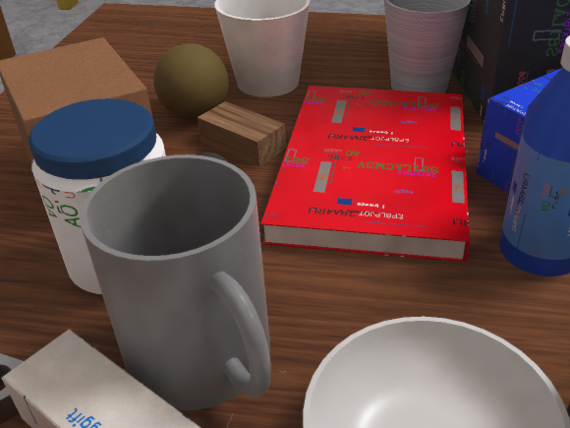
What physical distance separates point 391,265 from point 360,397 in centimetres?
11.7

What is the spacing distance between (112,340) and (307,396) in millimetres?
141

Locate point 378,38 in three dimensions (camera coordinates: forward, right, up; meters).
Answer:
(0.731, 0.107, 0.200)

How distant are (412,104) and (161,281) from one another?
347 mm

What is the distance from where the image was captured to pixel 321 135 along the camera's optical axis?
53.5 cm

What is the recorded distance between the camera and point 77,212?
37.7 centimetres

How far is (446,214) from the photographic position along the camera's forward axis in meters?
0.444

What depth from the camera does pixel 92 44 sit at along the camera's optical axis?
0.522 m

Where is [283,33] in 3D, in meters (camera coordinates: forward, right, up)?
(0.585, -0.001, 0.163)

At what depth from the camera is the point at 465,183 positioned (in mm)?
472

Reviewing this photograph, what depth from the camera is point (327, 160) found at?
50.4 centimetres

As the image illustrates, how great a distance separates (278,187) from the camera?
479mm

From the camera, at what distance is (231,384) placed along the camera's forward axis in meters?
0.350

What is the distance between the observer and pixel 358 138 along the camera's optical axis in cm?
52.8

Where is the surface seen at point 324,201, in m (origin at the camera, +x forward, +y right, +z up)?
(0.463, 0.029, 0.009)

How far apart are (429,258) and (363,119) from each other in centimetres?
16.3
